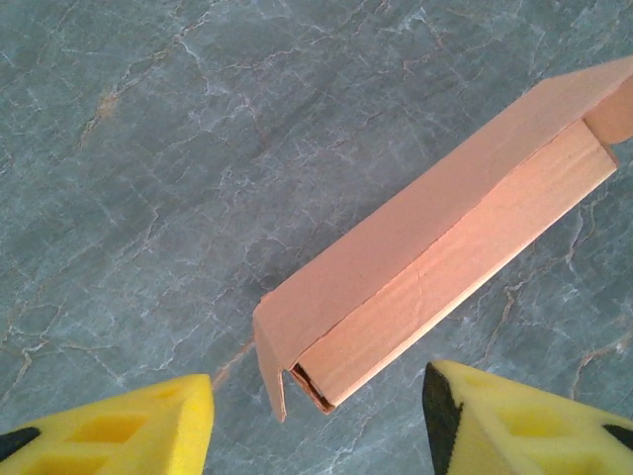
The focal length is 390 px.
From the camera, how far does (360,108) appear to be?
253 millimetres

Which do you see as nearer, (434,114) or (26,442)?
(26,442)

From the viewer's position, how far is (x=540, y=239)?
0.254m

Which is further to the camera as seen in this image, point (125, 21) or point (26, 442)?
point (125, 21)

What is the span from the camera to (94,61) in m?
0.240

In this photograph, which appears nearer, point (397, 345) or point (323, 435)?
point (397, 345)

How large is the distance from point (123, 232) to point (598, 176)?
0.781ft

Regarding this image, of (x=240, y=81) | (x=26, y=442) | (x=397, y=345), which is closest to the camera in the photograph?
(x=26, y=442)

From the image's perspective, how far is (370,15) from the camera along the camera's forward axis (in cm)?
26.1

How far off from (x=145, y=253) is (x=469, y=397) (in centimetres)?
20.4

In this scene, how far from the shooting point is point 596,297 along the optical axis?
0.253m

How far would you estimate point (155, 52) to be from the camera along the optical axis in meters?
0.245

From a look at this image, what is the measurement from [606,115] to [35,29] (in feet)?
1.009

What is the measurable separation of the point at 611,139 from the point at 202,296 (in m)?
0.210

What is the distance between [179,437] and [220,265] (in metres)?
0.166

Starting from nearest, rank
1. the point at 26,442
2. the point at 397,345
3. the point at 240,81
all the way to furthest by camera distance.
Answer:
the point at 26,442 < the point at 397,345 < the point at 240,81

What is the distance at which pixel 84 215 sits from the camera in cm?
22.9

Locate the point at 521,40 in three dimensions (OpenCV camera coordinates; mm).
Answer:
(147, -139, 270)

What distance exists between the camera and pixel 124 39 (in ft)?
0.799

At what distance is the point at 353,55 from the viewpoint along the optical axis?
0.843 feet

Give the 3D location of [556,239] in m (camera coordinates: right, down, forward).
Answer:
(0.162, 0.001, 0.255)

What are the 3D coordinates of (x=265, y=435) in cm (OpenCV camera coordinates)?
(-2.7, 11.5, 22.5)

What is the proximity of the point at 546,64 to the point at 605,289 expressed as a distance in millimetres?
159
